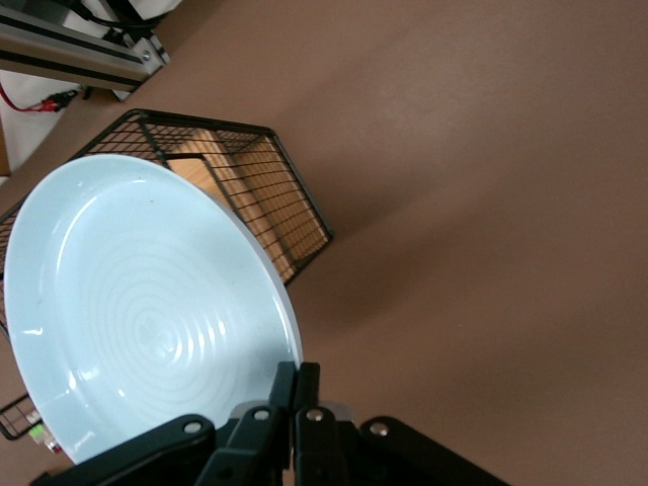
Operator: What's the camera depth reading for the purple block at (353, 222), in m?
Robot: not in view
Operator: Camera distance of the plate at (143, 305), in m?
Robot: 0.20
